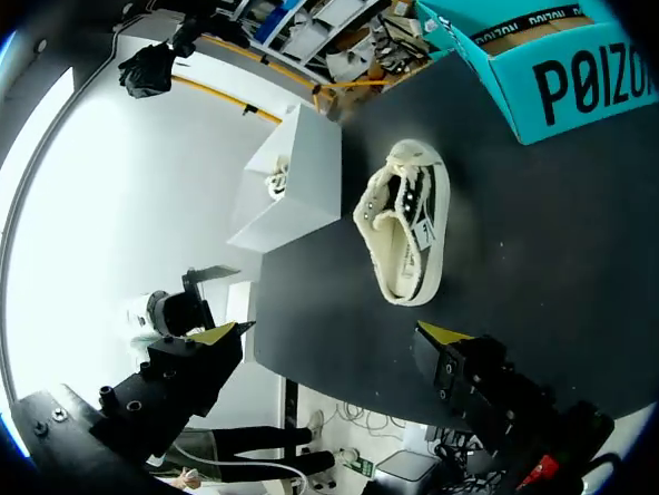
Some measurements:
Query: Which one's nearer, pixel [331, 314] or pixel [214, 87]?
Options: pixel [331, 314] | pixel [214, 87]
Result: pixel [331, 314]
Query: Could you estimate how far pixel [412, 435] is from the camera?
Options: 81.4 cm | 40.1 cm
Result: 81.4 cm
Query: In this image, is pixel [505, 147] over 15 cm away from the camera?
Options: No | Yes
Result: Yes
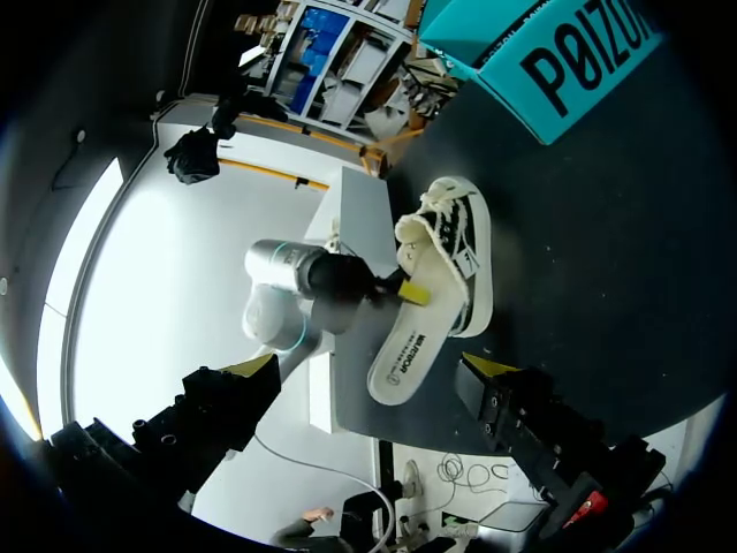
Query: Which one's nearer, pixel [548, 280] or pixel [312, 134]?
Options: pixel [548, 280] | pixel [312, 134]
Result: pixel [548, 280]
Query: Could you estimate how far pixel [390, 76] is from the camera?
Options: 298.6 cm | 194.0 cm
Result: 194.0 cm
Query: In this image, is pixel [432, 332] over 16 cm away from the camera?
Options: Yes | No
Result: Yes
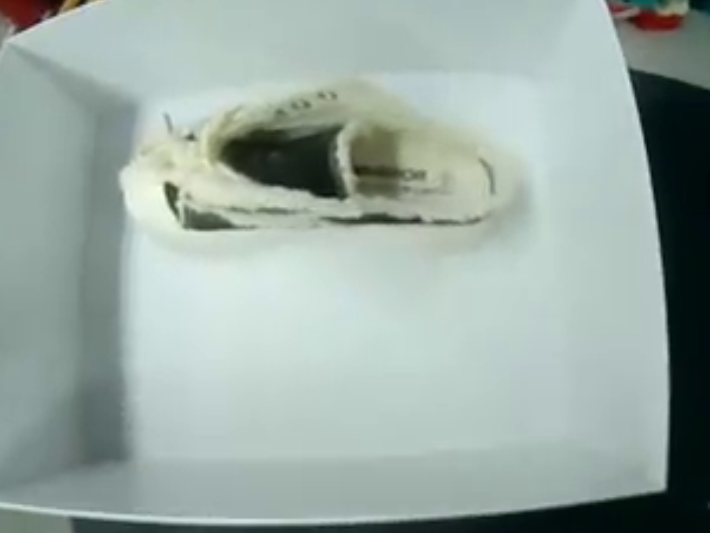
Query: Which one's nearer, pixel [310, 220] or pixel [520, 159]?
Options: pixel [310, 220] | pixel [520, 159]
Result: pixel [310, 220]
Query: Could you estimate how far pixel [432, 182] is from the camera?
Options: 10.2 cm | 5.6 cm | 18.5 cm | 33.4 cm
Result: 33.4 cm
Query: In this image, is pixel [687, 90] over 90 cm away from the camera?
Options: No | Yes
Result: No
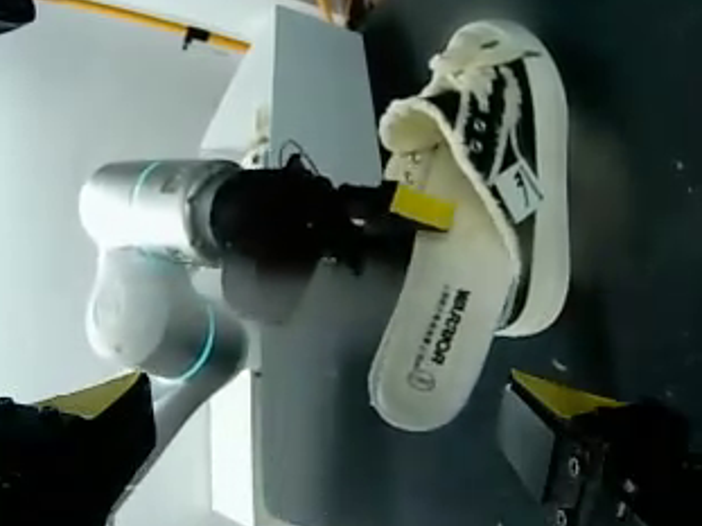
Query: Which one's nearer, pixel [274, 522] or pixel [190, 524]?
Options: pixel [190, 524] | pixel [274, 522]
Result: pixel [274, 522]
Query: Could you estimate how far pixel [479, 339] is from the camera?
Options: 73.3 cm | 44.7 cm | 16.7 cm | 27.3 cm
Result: 27.3 cm
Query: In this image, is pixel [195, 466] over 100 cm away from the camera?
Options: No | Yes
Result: Yes
